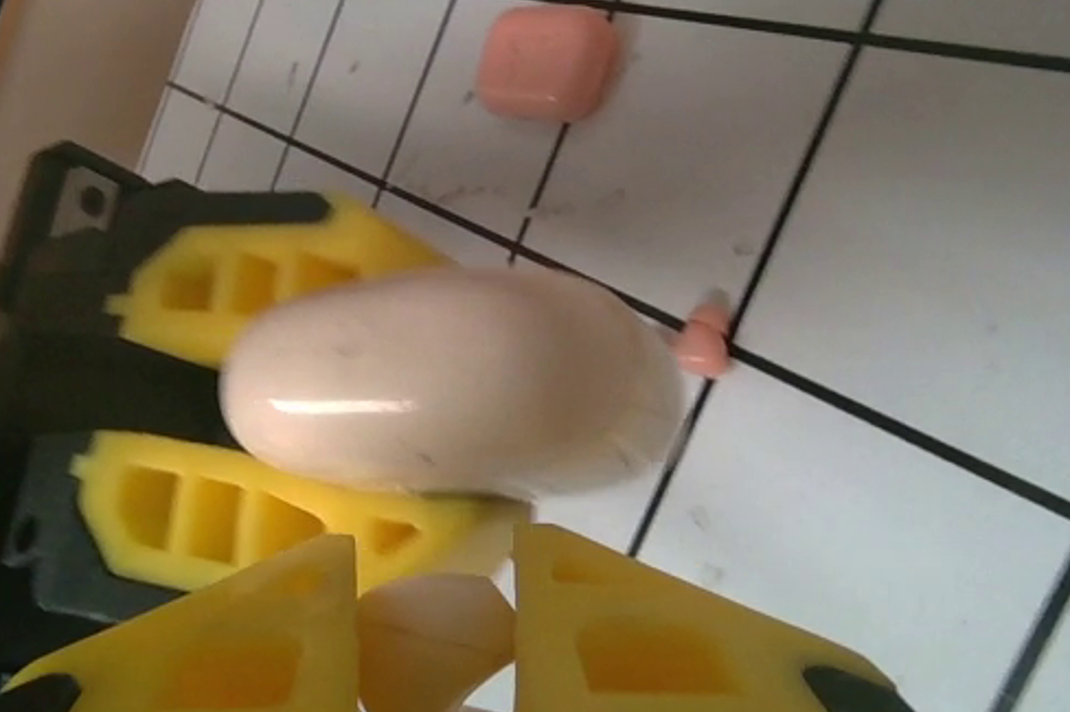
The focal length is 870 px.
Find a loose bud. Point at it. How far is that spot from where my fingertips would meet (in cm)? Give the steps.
Where the fingertips would meet: at (433, 580), depth ≈ 9.3 cm
Loose bud: at (704, 342), depth ≈ 26.2 cm
Forward = object depth − fingertip depth = 26.2 − 9.3 = 16.9 cm
Right of the fingertips ≈ 8.6 cm
Down from the fingertips ≈ -1.0 cm
Straight-line distance = √(forward² + right² + down²) = √(16.9² + 8.6² + (-1.0)²) = 19.0 cm
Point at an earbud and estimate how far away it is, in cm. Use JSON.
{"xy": [426, 658], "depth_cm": 8.7}
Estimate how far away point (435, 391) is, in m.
0.09
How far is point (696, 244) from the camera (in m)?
0.28
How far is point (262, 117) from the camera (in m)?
0.53
